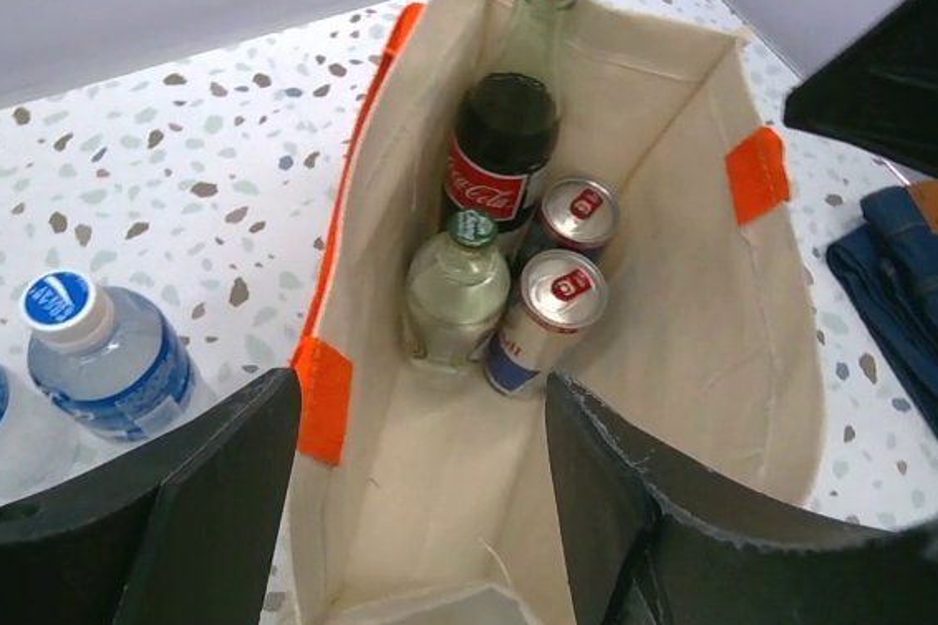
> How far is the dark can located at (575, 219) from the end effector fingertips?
about 0.276 m
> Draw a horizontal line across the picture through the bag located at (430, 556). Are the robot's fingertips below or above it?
above
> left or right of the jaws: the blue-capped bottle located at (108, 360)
left
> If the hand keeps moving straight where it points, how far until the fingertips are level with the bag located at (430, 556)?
about 0.065 m
